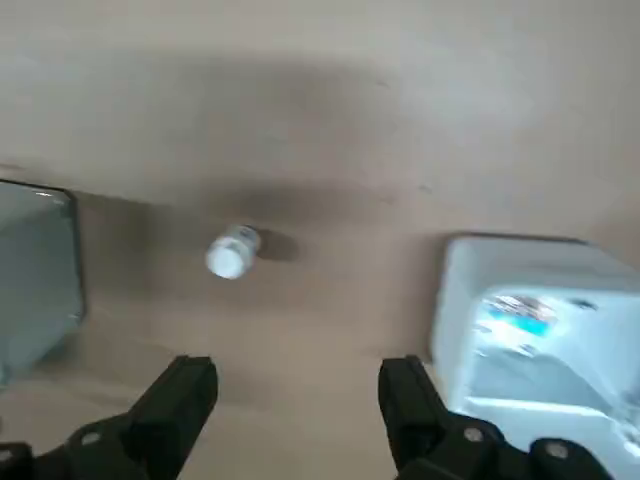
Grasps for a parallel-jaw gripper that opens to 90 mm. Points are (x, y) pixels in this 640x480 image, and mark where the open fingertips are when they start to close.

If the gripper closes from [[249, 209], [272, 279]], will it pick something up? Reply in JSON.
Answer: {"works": false, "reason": "slips"}

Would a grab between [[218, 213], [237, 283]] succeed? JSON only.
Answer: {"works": true}

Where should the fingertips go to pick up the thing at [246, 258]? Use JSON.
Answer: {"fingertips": [[211, 232], [259, 266]]}

